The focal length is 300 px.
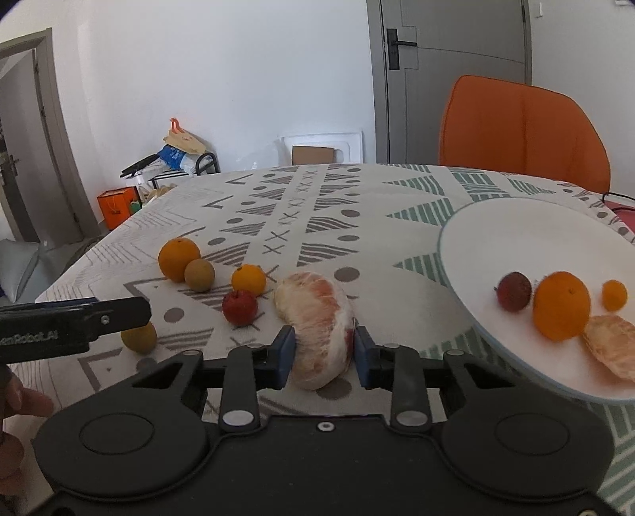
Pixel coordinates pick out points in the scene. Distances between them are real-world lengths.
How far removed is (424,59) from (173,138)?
5.003 feet

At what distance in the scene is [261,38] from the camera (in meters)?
1.26

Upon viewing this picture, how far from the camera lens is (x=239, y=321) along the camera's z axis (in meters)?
0.19

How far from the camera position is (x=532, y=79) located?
41.79 inches

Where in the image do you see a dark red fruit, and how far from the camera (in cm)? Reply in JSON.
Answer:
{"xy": [514, 292], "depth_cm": 15.9}

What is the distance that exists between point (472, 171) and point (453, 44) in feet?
4.21

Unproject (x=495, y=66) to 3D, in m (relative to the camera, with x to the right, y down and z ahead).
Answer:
(0.883, -1.029, 1.105)

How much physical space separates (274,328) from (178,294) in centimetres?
9.3

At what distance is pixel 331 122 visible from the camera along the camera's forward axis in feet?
4.92

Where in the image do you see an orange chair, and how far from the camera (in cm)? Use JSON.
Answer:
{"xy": [520, 131], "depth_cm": 54.7}

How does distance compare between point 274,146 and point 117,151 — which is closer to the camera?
point 274,146

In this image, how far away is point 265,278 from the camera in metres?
0.21

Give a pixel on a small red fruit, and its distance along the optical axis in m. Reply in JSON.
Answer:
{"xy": [239, 308], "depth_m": 0.184}

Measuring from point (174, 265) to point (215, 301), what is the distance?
0.165 feet

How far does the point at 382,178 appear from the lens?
37.4 centimetres

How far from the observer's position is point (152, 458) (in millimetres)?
39

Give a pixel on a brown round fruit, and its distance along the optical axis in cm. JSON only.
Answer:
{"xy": [199, 275], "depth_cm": 21.2}

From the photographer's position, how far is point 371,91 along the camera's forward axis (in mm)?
1364

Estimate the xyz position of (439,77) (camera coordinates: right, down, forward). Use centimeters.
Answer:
(58.3, -95.3, 122.8)

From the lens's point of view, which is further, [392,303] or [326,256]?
[326,256]

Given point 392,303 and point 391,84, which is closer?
point 392,303

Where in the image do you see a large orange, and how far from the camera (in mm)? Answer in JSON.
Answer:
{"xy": [179, 259], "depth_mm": 220}

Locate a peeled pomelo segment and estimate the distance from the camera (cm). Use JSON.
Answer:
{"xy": [318, 318], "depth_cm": 14.0}
